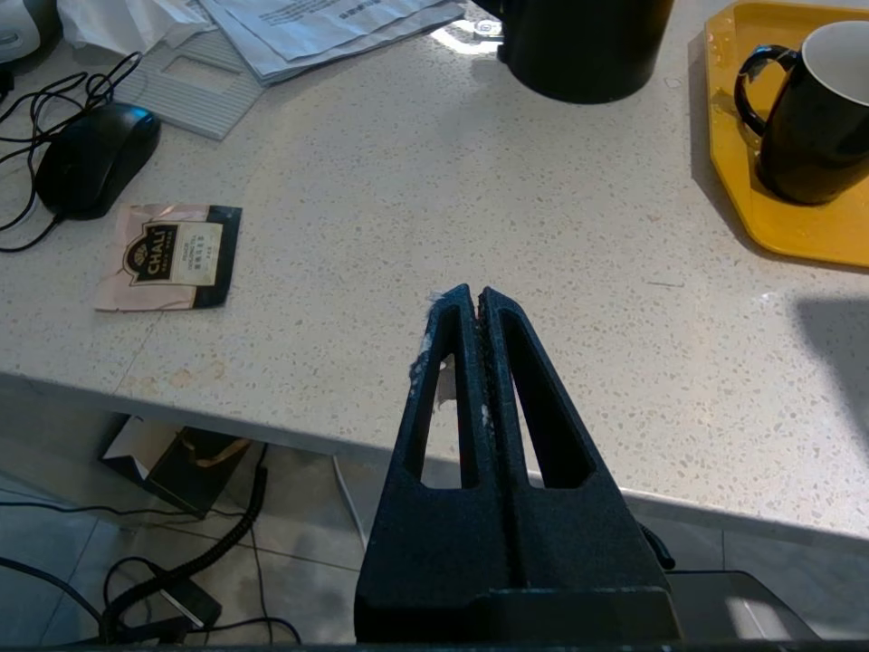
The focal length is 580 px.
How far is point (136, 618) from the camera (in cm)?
113.5
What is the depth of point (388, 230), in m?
0.44
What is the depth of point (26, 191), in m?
0.47
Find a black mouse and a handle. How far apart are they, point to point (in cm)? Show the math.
Black mouse: pixel (100, 150), depth ≈ 45.2 cm
Handle: pixel (768, 52), depth ≈ 40.4 cm
Gap across the image ≈ 49.7 cm
Depth gap = 45.2 - 40.4 = 4.8 cm
Total distance = sqrt(gap across the image^2 + depth gap^2) = sqrt(49.7^2 + 4.8^2) = 49.9 cm
